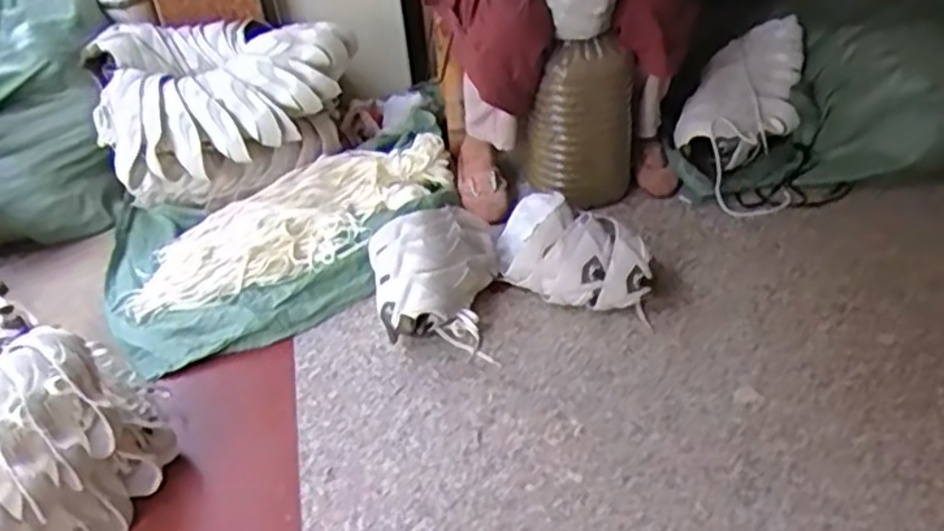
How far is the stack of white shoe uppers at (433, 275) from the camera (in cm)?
132.3
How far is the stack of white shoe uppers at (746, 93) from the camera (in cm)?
157.3
